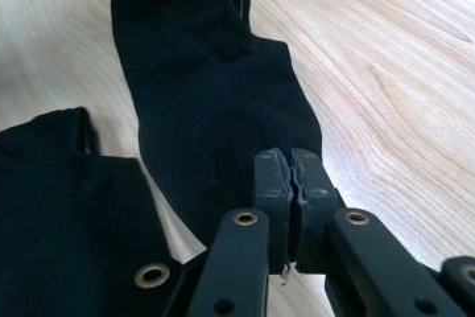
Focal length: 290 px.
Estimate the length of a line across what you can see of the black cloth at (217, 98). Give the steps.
Physical size: about 9.2 cm
Opposite edges: (138, 132), (291, 68)
Size in the image = sqrt((291 - 138)^2 + (132 - 68)^2) = 166 px
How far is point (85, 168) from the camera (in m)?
0.147
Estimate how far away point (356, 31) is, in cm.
18.6
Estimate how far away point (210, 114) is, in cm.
14.3
